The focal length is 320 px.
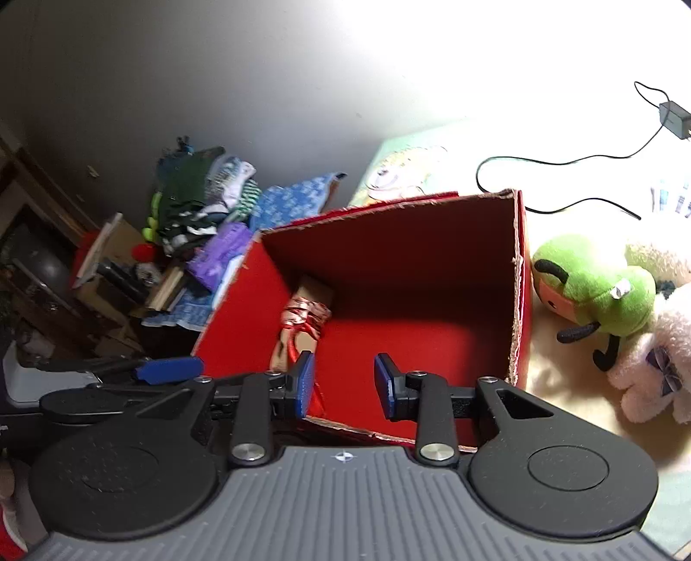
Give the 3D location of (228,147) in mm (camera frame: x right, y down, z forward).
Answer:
(-356, -399, 864)

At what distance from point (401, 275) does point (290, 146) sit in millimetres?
601

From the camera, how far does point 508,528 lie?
3.3 centimetres

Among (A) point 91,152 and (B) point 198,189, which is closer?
(B) point 198,189

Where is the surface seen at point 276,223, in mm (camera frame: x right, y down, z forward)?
(-160, -130, 717)

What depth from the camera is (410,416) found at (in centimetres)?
9.8

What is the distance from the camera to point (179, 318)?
69.2 cm

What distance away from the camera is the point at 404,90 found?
0.56m

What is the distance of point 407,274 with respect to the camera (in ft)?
1.15

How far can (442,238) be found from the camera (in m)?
0.29

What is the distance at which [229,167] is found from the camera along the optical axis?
29.58 inches

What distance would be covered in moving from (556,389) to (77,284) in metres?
1.40

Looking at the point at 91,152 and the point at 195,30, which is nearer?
the point at 195,30

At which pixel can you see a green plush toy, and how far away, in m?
(595, 294), 0.188 m

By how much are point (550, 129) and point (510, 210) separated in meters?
0.36

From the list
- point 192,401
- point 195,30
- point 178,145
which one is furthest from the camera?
point 178,145

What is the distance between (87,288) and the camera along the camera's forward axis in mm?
909

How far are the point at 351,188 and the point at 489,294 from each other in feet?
1.96
